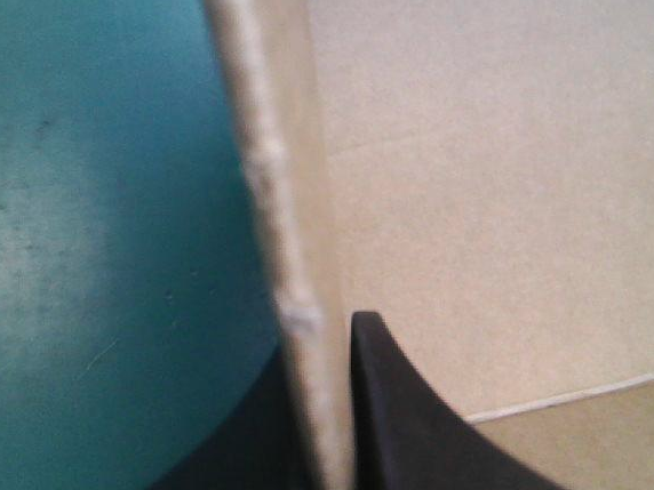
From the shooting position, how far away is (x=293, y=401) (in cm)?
8.4

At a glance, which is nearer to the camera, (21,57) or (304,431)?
(304,431)

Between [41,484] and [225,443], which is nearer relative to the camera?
[225,443]

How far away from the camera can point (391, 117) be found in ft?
0.686

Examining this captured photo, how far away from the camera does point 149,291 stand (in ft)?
0.768

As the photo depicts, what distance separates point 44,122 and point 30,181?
0.076 feet

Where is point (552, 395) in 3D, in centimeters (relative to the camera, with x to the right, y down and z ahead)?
(9.3, 6.2, 24.0)

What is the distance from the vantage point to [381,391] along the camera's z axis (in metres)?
0.086

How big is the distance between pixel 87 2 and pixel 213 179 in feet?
0.267

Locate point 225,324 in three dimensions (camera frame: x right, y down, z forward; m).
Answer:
(-0.042, 0.033, 0.240)

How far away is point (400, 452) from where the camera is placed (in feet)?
0.230

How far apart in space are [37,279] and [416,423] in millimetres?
196

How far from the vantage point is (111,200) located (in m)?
0.226

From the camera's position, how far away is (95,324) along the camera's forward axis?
0.234 m

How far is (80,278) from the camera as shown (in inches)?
9.04

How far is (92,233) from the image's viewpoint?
8.93 inches

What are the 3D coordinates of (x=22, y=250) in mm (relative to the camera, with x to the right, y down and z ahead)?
(-119, 2, 225)

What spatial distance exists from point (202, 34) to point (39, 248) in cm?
10.6

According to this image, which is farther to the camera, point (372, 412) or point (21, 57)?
point (21, 57)

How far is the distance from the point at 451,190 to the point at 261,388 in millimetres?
147

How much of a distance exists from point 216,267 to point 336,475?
0.495 feet
